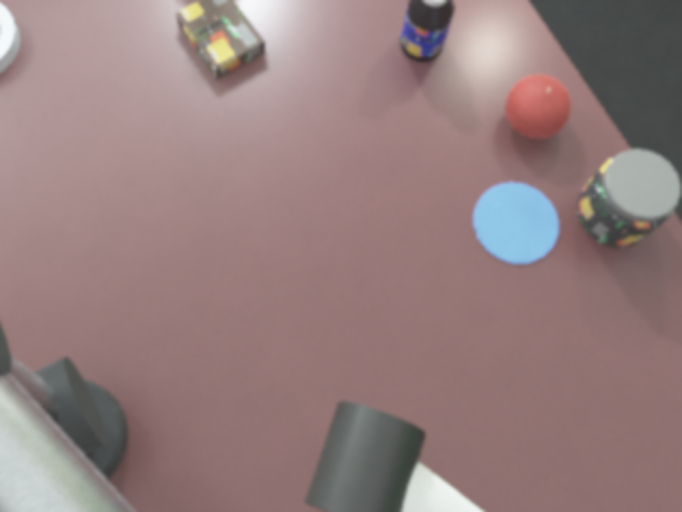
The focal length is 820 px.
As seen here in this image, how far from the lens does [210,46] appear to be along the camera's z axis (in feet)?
3.208

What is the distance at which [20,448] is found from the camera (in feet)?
1.655

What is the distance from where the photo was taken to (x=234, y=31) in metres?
0.986

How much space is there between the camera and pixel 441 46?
996mm

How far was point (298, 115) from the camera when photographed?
988mm

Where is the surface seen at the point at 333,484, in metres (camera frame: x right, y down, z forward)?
(-0.004, 0.120, 0.449)

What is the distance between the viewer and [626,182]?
87.8cm

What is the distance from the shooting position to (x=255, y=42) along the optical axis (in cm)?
98.3

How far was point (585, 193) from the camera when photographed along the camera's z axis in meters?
0.934

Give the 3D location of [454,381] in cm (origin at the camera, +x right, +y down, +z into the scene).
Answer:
(12.2, 13.3, 90.6)

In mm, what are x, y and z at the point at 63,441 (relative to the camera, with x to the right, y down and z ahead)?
(-175, 116, 529)

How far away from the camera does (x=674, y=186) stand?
0.879 meters
